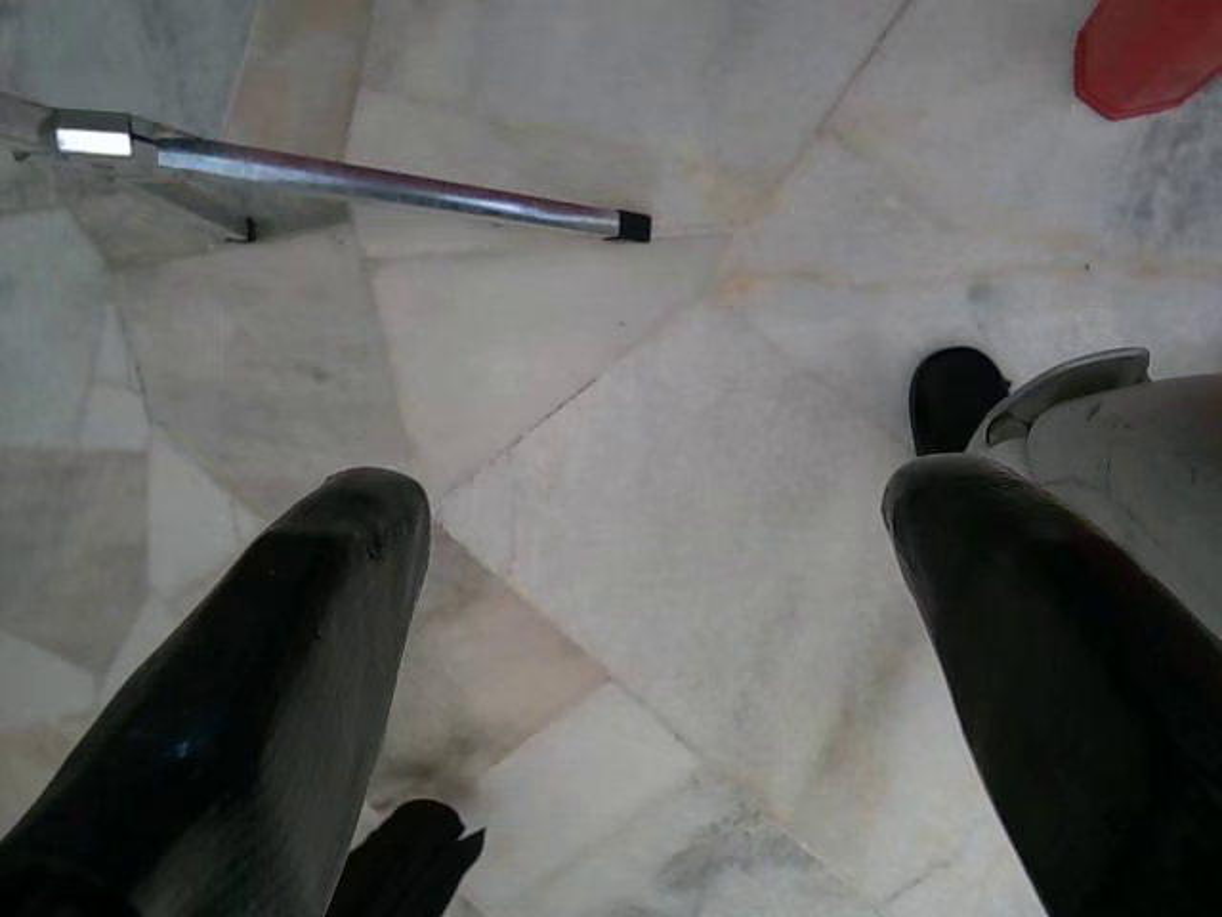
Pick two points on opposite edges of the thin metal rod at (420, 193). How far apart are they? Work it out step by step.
True size ≈ 31.9 cm
Edges: (158, 150), (621, 227)
Apparent size = √((621 - 158)² + (227 - 150)²) = 469 px
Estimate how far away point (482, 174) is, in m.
0.664
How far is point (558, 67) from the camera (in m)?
0.637
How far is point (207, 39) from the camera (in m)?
0.731
